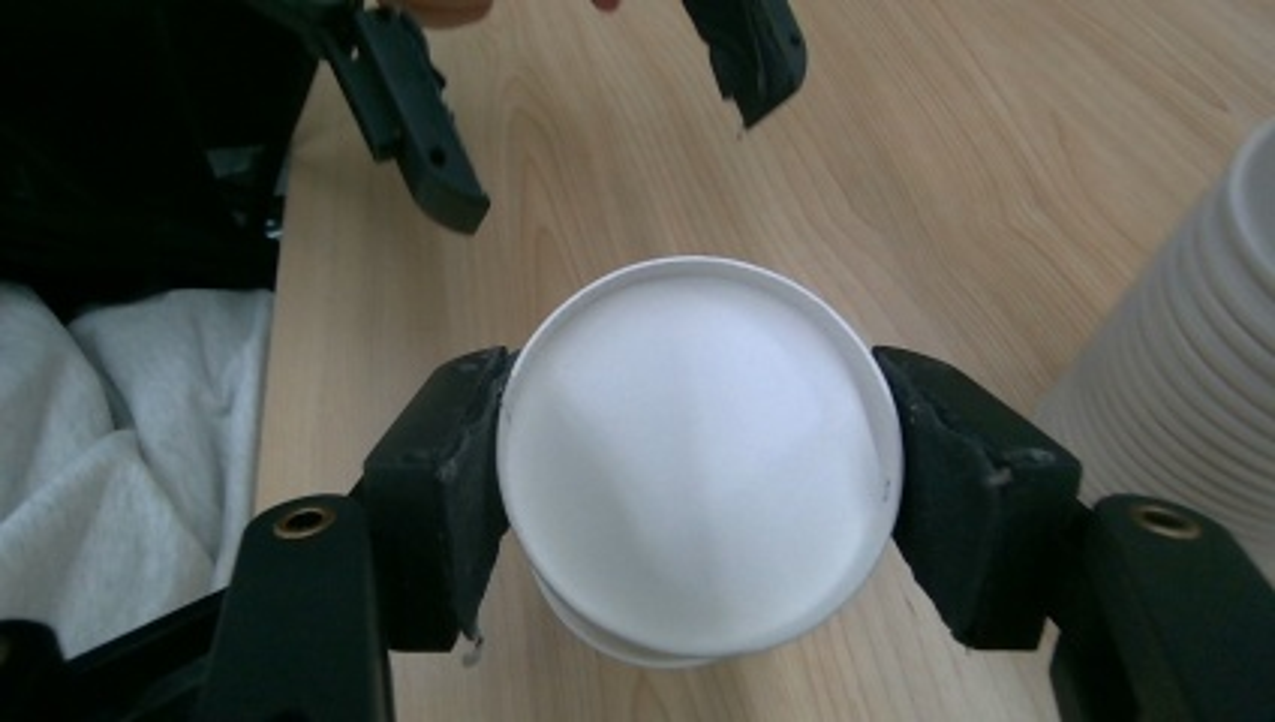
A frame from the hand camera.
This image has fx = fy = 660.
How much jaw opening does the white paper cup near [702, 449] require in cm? 5.2 centimetres
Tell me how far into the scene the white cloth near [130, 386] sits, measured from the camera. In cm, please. 26.9 centimetres
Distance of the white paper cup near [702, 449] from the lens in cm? 8.7 centimetres
